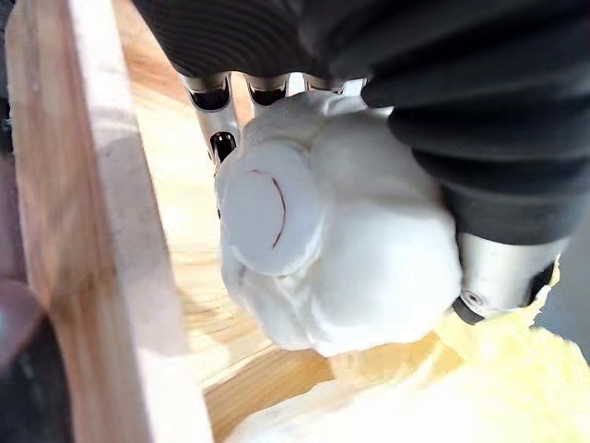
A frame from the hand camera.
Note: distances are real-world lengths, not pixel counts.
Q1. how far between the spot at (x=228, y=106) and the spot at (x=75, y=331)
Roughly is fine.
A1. about 105 millimeters

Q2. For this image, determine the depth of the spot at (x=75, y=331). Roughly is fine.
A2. about 103 millimeters

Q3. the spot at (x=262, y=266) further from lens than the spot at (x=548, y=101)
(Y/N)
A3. Y

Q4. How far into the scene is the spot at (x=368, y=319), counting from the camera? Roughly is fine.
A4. about 71 millimeters

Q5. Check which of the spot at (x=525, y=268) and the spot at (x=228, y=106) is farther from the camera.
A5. the spot at (x=228, y=106)

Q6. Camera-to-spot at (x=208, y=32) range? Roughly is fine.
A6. about 72 millimeters

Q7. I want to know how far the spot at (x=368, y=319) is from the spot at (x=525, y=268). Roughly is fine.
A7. about 41 millimeters

